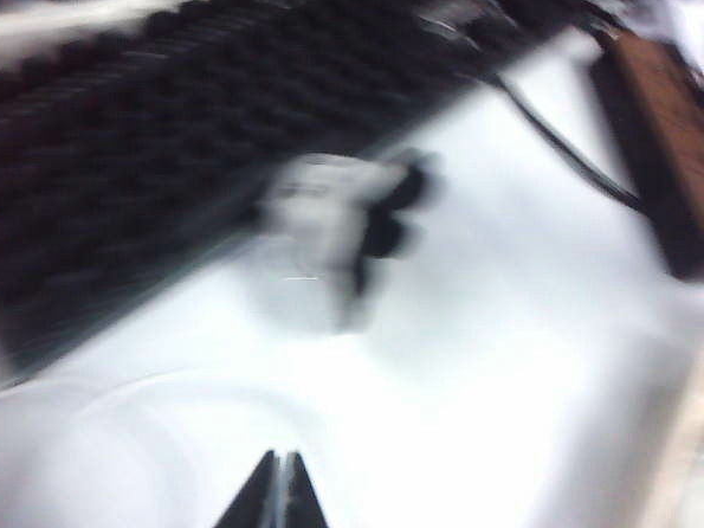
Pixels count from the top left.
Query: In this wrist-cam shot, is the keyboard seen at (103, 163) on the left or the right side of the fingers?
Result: Left.
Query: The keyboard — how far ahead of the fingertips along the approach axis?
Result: About 16.8 cm.
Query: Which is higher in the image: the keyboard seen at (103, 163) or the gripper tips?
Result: The keyboard seen at (103, 163).
